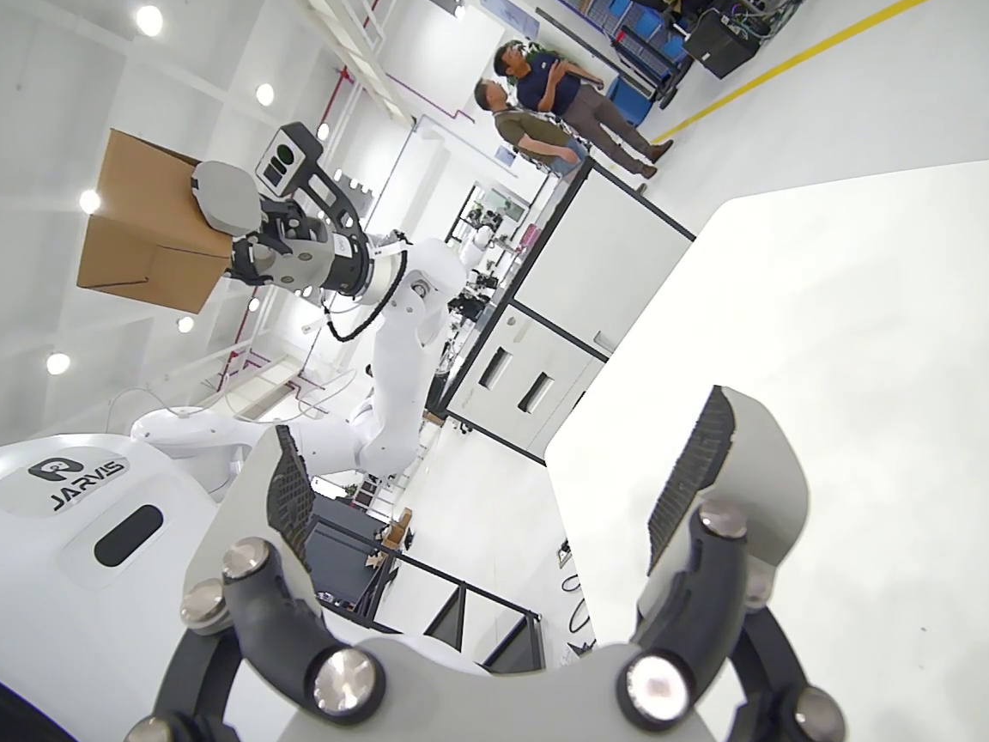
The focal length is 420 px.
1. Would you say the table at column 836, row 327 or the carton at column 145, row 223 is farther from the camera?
the table
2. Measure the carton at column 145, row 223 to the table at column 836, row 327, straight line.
57.7 centimetres
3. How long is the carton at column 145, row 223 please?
11.2 centimetres
